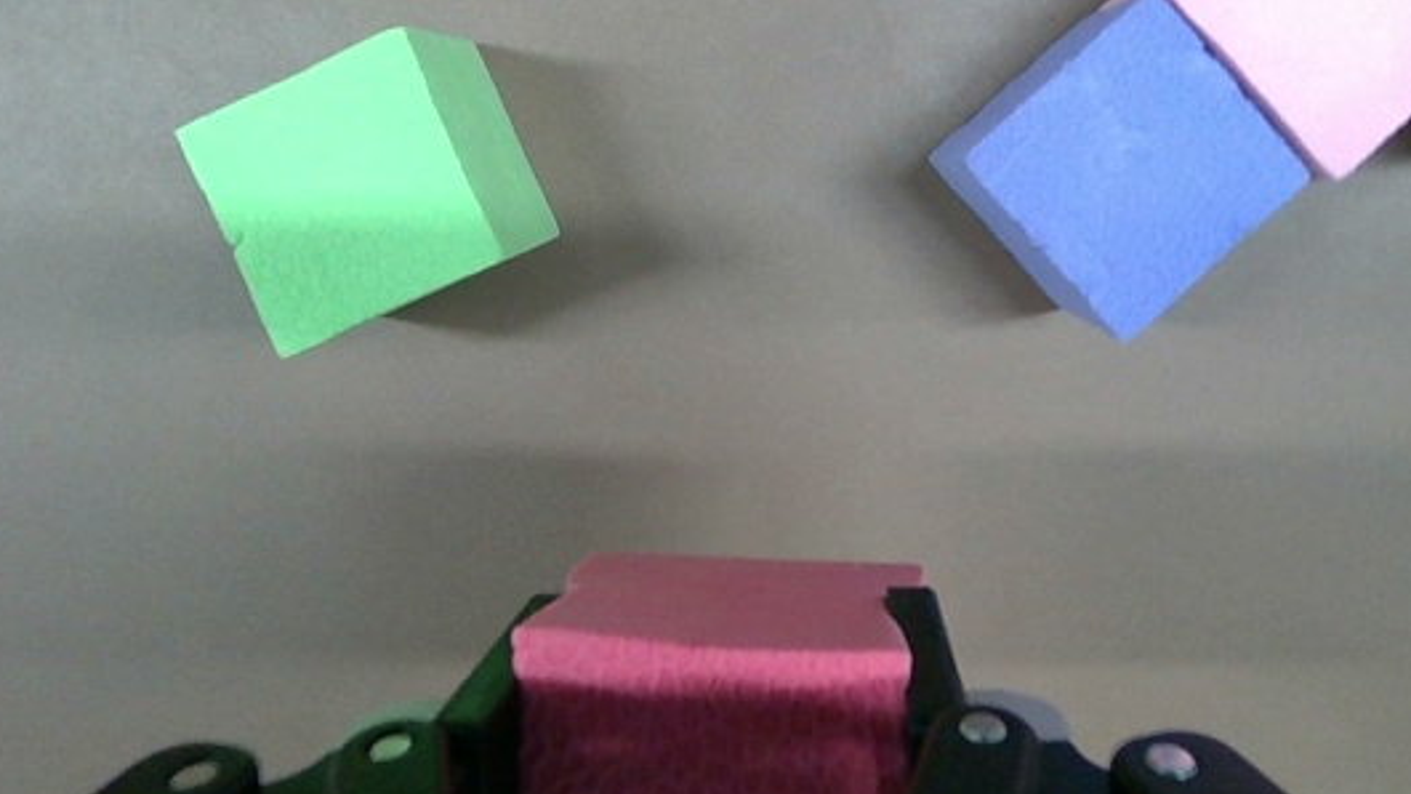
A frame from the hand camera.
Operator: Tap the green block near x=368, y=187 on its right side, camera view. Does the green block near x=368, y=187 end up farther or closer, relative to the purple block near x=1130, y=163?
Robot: farther
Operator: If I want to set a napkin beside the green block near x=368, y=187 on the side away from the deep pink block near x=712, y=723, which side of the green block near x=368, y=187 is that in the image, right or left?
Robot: left
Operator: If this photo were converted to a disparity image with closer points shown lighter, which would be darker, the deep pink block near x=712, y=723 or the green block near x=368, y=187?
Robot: the green block
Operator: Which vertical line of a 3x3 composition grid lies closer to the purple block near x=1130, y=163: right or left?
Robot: right
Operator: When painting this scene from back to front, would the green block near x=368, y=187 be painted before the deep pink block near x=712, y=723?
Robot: yes
